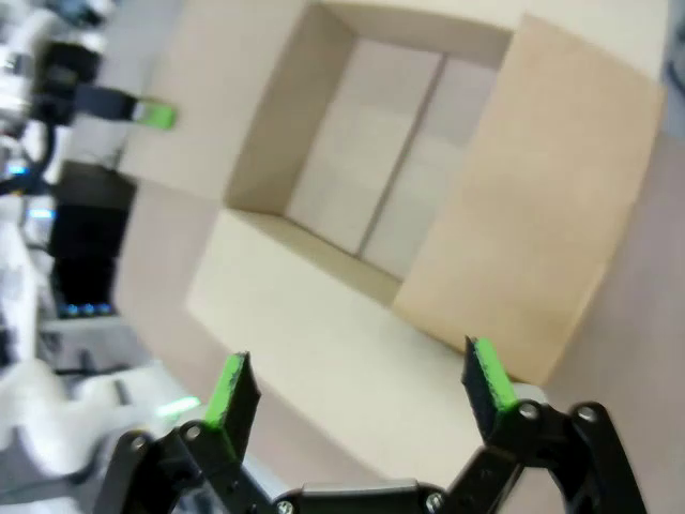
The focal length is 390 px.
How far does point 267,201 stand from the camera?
397 millimetres

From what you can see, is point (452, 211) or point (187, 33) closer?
point (452, 211)

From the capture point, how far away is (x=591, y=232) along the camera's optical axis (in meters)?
0.187

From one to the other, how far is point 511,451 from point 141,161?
0.404m

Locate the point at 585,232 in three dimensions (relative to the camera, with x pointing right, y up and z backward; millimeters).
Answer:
(141, 20, -189)

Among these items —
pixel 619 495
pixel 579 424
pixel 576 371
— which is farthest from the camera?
pixel 576 371

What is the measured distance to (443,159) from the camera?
0.330 m

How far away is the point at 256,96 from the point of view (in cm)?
32.2

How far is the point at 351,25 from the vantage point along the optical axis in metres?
0.336

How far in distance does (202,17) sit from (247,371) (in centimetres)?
36.6

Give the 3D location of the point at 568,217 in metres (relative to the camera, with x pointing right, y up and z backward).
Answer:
(0.132, 0.029, -0.194)

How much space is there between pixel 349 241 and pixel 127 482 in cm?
32.7

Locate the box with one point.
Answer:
[364, 193]

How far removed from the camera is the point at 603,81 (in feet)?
0.570

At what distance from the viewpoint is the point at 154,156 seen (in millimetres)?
357

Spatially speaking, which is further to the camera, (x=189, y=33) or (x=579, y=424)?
(x=189, y=33)

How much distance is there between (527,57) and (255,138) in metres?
0.241

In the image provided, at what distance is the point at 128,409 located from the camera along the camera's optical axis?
57.0 cm
